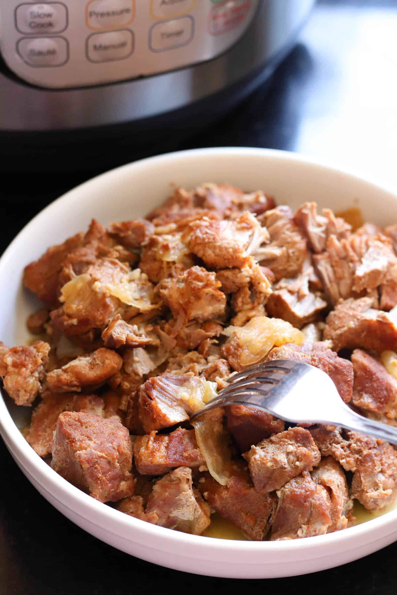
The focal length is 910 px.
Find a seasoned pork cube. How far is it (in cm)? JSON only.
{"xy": [166, 401], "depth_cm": 47.3}
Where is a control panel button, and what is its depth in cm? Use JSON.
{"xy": [43, 51], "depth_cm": 53.9}
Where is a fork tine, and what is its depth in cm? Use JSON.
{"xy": [257, 369], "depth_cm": 46.1}
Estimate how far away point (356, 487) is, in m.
0.468
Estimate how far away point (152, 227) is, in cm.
57.0
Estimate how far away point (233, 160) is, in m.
0.619
